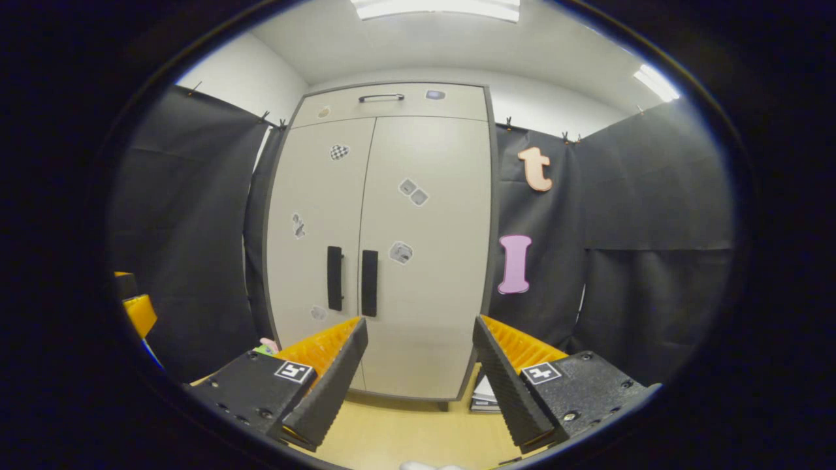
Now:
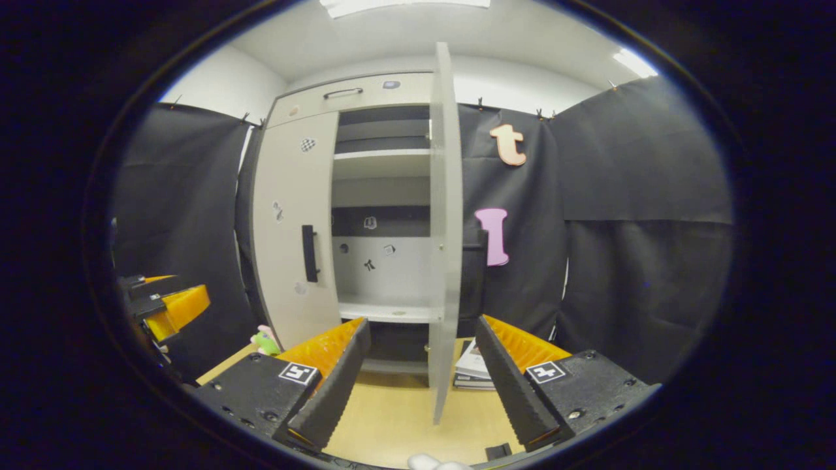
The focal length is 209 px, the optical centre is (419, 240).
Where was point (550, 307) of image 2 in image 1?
[564, 333]
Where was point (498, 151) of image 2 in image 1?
[525, 175]
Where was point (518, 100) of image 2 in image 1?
[547, 122]
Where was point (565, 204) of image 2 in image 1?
[586, 232]
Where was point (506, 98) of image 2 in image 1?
[535, 119]
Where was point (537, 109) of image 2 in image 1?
[563, 132]
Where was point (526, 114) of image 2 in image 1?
[553, 137]
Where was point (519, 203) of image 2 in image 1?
[543, 230]
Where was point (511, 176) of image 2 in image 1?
[536, 202]
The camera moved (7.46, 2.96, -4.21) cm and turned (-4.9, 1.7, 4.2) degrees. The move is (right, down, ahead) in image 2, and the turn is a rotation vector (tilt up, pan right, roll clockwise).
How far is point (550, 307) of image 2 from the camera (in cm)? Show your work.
Same point in image 1: (564, 333)
Lens distortion: too large to triangulate
Estimated depth ≈ 99.7 cm
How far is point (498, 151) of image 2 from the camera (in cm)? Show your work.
Same point in image 1: (525, 175)
Lens distortion: too large to triangulate
Estimated depth ≈ 94.3 cm
